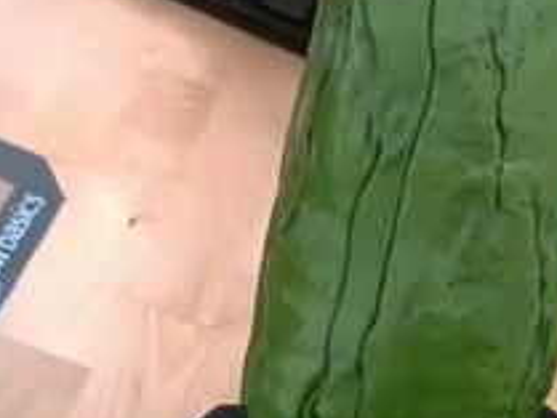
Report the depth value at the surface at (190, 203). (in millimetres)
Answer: Roughly 483 mm.
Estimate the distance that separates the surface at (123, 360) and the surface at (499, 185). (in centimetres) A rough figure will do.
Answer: About 34 cm, straight-line.
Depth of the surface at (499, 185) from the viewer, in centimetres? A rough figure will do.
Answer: Its depth is about 9 cm.
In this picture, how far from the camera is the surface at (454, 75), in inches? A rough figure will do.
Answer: 3 in from the camera.
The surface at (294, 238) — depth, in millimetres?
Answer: Maybe 91 mm.
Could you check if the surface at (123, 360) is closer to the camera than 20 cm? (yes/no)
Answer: No
